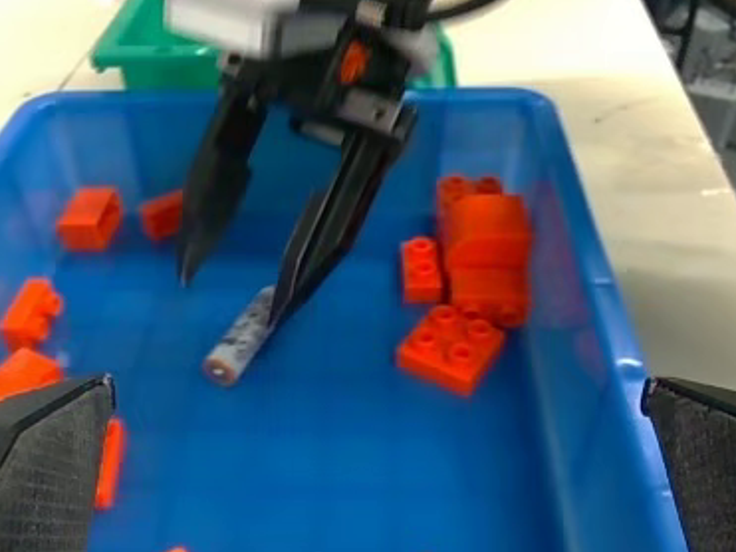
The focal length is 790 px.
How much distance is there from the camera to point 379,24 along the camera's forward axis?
251mm

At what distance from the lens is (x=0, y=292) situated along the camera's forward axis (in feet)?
0.982

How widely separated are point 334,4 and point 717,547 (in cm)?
19.3

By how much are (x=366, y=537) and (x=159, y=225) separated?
18.3 cm

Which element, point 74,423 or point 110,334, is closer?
point 74,423

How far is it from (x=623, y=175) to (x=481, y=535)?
0.251m

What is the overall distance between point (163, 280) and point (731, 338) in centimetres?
23.6

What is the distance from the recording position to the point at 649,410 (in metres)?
0.103

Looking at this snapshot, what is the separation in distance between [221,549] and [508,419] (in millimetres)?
108

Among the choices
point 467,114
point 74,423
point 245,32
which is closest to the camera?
point 74,423

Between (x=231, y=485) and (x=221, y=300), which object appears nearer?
(x=231, y=485)

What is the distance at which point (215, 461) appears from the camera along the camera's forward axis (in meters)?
0.259

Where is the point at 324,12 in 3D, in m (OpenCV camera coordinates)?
(-0.013, -0.077, 0.236)

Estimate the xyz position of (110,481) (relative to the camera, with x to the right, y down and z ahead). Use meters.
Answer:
(-0.083, 0.066, 0.242)

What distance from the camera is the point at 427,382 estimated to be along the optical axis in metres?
0.288

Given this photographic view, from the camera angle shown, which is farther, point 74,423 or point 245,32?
point 245,32

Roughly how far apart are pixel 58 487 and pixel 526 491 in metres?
0.198

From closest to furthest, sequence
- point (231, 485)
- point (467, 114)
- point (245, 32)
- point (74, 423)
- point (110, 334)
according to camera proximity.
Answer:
point (74, 423) < point (245, 32) < point (231, 485) < point (110, 334) < point (467, 114)

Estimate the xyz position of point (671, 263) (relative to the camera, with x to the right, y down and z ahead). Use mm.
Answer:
(135, -5, 361)

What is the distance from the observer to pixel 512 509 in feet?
0.804

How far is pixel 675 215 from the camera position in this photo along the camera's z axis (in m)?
0.397

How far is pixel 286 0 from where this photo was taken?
0.214 meters

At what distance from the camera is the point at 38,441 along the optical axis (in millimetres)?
74
